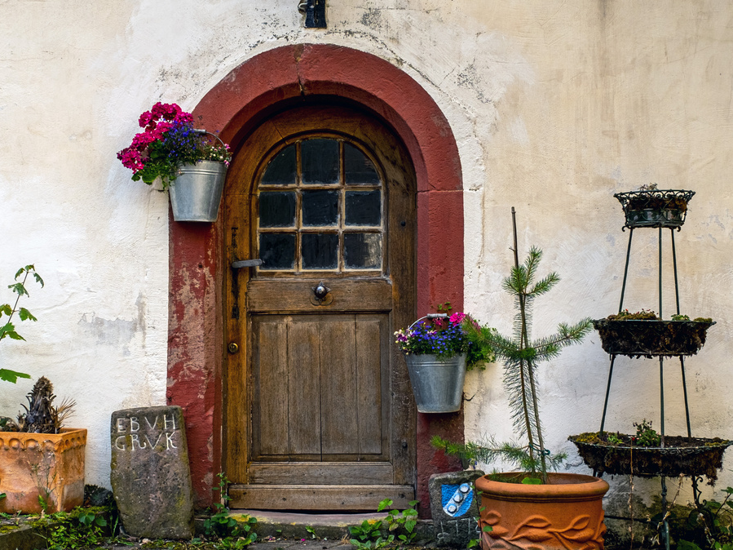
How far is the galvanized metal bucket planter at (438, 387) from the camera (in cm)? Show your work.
Edge pixels: (404, 358), (465, 358)
Physical span ≈ 29.9 cm
Span in the image = 465 − 404 = 61 px
Focal length ≈ 1070 px
Depth = focal length × physical span / span in the image = 1070 × 29.9 / 61 = 524.5 cm
